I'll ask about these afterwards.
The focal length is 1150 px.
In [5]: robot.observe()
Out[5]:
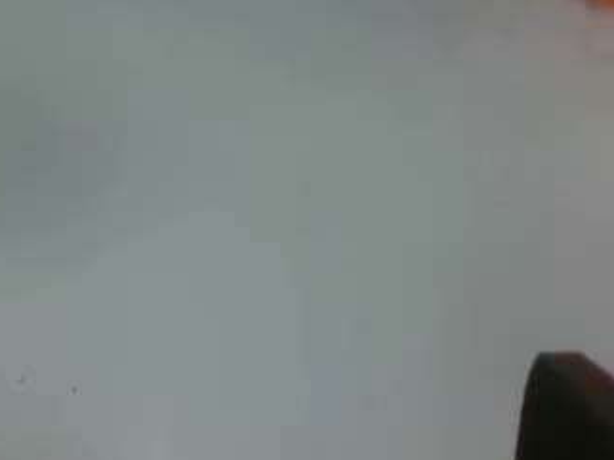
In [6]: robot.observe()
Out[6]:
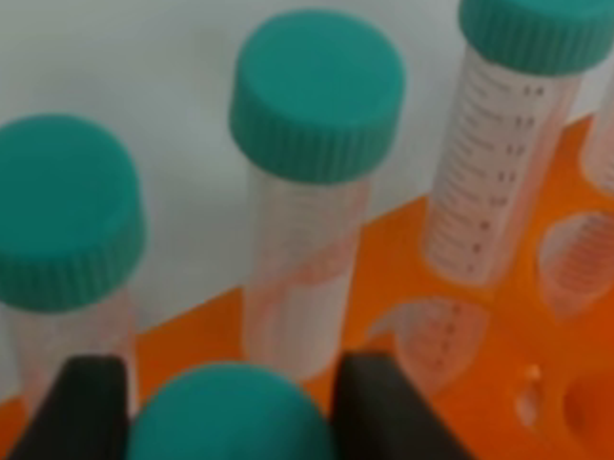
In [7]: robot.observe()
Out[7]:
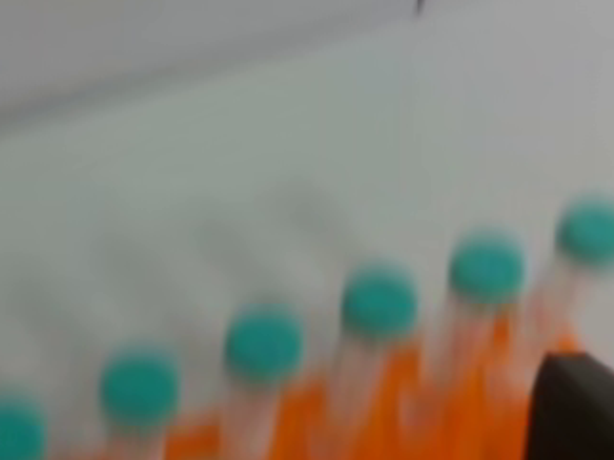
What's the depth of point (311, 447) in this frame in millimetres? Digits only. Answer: 397
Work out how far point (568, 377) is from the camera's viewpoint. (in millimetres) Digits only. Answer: 117
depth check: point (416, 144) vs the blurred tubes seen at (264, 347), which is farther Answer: point (416, 144)
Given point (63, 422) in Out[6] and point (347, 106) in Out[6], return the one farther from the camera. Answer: point (347, 106) in Out[6]
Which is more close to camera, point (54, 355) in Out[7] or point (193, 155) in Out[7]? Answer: point (54, 355) in Out[7]
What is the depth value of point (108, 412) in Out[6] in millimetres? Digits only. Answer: 106
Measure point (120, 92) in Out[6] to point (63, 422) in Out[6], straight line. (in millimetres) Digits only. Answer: 191
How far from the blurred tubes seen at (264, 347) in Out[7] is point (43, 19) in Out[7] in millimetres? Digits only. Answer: 202
